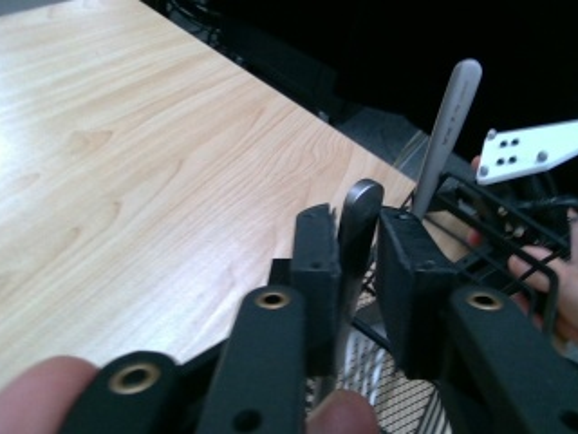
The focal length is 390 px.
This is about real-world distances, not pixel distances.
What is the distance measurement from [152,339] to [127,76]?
263 mm

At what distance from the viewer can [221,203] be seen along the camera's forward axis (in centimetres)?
32.2

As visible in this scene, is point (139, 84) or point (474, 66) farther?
point (139, 84)

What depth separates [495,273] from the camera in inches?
9.78

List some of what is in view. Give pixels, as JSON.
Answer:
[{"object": "grey utensil handle", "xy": [358, 210]}]

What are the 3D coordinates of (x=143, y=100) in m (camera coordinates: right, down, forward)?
(-0.134, -0.108, 0.375)

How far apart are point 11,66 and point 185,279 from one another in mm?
265

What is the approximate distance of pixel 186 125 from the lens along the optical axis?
0.366 m

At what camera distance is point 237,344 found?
0.200 ft

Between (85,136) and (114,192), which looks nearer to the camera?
(114,192)

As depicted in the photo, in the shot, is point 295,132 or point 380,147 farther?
point 380,147

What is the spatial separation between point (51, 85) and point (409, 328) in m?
0.394

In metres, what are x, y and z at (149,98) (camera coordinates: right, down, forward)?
(-0.130, -0.111, 0.378)

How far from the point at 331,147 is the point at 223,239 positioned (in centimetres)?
15.7

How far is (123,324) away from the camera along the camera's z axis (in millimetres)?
250

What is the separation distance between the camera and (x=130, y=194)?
30.9cm

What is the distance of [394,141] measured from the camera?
1.424 metres

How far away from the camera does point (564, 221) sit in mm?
235
